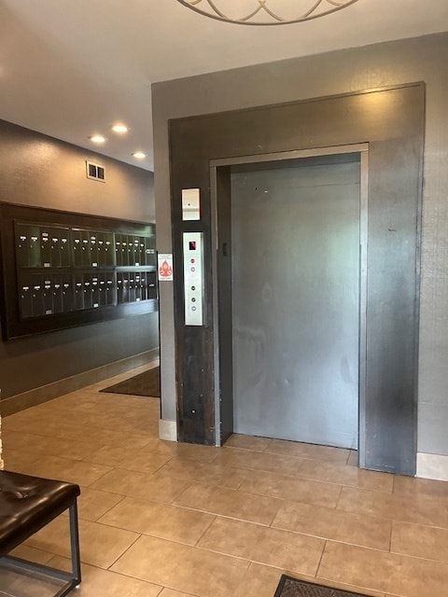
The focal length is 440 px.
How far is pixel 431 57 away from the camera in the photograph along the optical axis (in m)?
2.67

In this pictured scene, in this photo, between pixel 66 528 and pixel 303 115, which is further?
pixel 303 115

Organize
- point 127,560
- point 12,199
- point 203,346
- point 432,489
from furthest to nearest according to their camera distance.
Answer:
1. point 12,199
2. point 203,346
3. point 432,489
4. point 127,560

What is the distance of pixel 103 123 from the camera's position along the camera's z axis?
423 centimetres

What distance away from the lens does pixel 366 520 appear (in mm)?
2371

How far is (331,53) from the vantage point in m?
2.86

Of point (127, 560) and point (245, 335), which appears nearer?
point (127, 560)

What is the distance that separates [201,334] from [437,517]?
6.07ft

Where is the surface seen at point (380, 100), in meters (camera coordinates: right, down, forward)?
(0.98, -1.24, 2.77)

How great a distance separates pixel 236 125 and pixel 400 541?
8.85 feet

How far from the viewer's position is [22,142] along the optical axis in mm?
4301

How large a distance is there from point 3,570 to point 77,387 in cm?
302

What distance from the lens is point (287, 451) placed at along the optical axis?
3.25m

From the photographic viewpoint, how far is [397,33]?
264 centimetres

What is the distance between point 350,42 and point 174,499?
297cm

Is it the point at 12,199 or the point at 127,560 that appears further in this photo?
the point at 12,199

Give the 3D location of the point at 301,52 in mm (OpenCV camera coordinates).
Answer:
(498, -1591, 2873)

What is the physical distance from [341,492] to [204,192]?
2.19m

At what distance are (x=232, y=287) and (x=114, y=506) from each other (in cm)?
178

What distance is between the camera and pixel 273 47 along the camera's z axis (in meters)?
2.79

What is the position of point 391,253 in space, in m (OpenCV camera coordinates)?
(1.06, -0.29, 2.81)

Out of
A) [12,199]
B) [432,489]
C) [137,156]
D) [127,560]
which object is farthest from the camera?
[137,156]

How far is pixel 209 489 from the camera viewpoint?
2.73 meters
